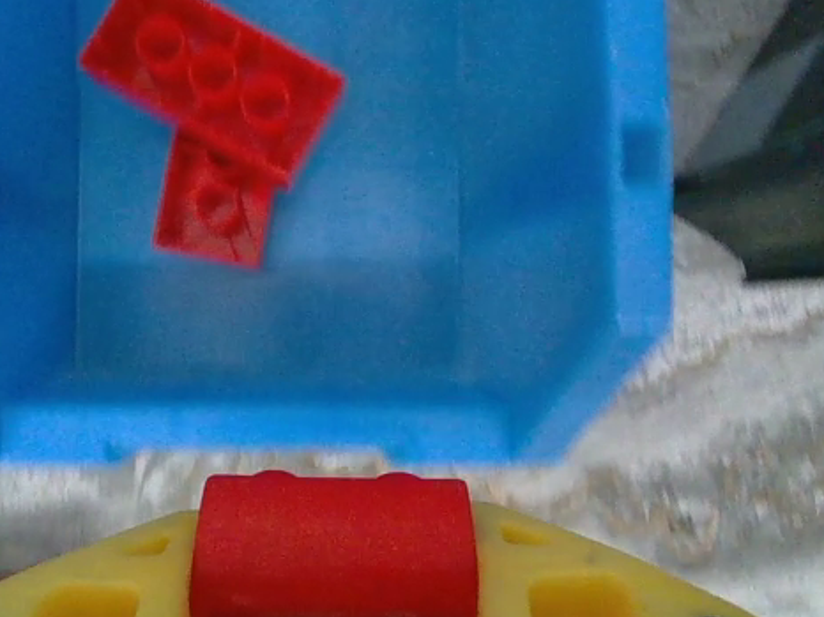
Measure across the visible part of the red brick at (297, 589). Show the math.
Physical size ≈ 2.9 cm
Edge pixels: (190, 589), (478, 589)
Size in the image = 478 − 190 = 288 px
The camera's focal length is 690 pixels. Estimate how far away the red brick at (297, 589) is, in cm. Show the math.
Distance = focal length × physical size ÷ size in the image = 690 × 2.9 ÷ 288 = 6.9 cm
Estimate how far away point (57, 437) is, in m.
0.171
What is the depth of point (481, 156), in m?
0.208
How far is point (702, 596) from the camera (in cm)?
6.6
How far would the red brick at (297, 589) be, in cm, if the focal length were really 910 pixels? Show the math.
Distance = focal length × physical size ÷ size in the image = 910 × 2.9 ÷ 288 = 9.2 cm
